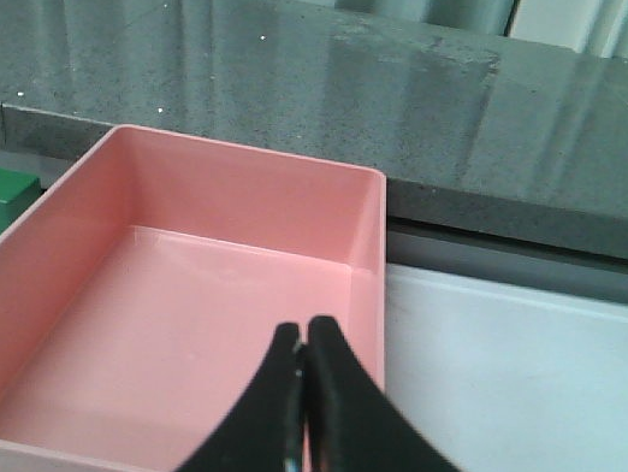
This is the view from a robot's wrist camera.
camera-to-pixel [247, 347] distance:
451 mm
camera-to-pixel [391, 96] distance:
702 mm
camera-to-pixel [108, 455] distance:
360 mm
